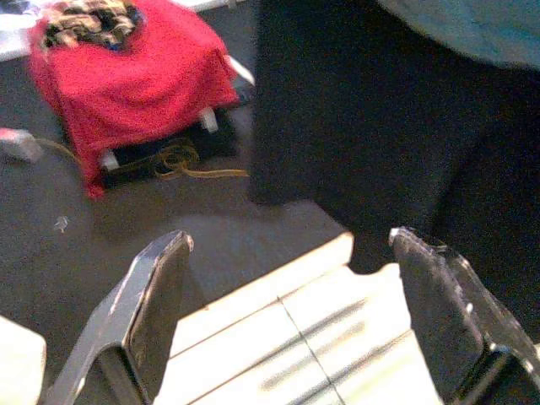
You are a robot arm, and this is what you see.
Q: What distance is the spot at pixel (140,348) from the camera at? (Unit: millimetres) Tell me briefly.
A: 71 millimetres, roughly.
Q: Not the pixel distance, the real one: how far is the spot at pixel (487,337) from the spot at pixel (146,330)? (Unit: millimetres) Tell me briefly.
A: Around 68 millimetres, point to point.
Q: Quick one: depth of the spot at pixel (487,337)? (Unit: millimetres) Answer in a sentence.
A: I'd say 66 millimetres.
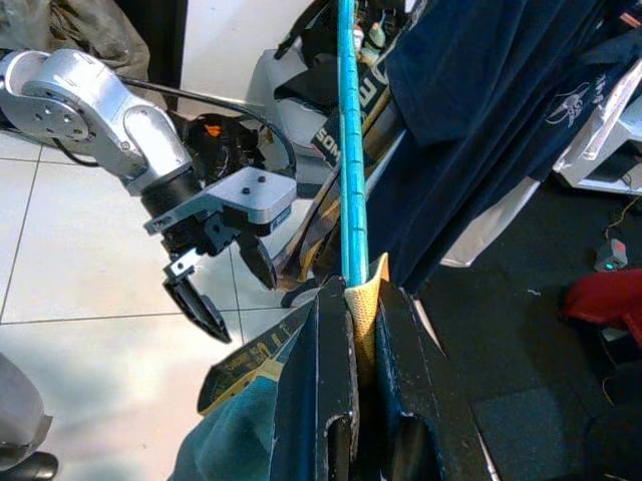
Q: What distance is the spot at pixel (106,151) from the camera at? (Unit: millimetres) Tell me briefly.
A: 319 millimetres, roughly.
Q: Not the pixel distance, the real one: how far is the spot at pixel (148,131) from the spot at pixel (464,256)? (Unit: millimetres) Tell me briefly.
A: Around 766 millimetres, point to point.
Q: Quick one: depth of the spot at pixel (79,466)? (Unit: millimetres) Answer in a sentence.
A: I'd say 815 millimetres.
